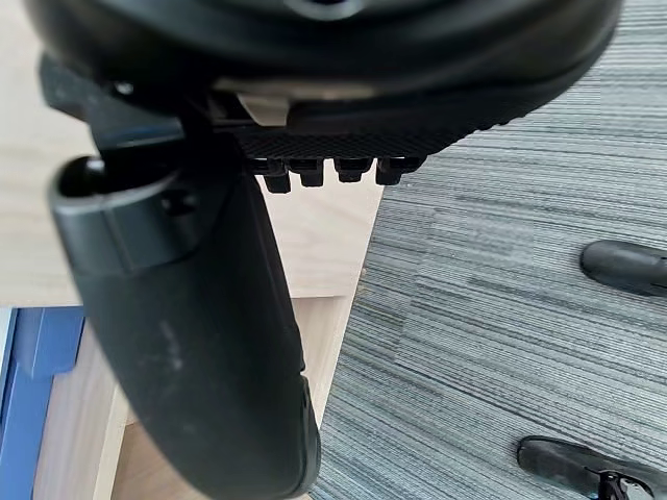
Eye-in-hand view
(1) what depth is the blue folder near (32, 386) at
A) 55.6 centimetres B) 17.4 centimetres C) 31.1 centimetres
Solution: C
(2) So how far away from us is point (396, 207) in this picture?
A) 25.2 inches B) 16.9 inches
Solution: A
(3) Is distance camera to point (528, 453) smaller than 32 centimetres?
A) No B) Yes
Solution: A
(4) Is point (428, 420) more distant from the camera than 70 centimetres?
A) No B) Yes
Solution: A
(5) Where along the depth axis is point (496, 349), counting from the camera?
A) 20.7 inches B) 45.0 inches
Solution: A
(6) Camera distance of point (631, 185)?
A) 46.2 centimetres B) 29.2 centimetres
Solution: A
